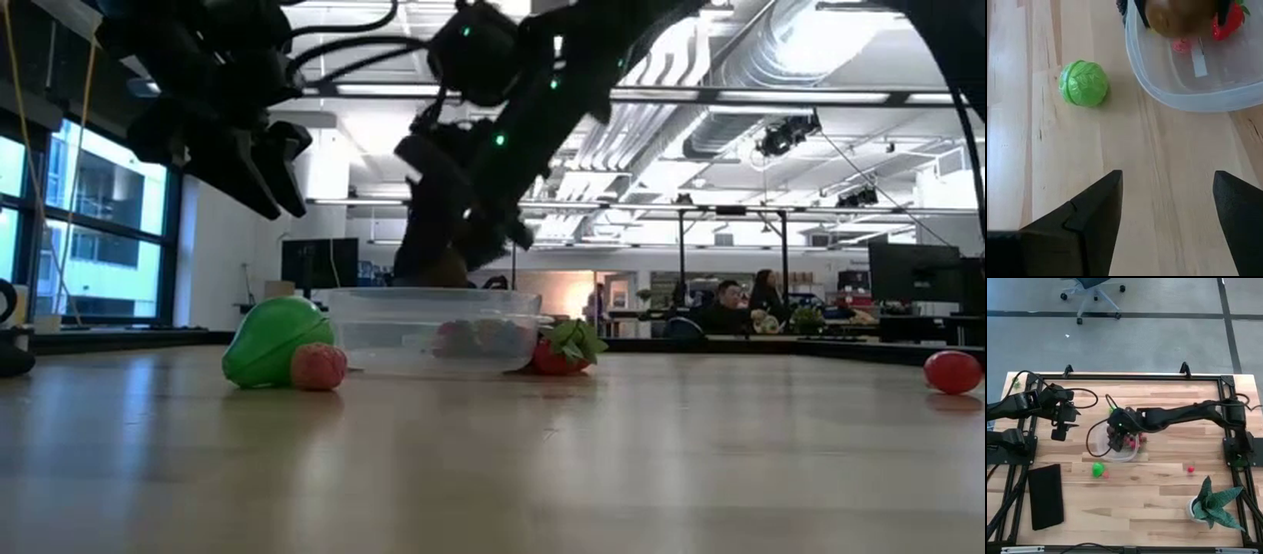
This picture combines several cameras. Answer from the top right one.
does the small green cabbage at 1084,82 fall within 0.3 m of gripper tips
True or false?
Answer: true
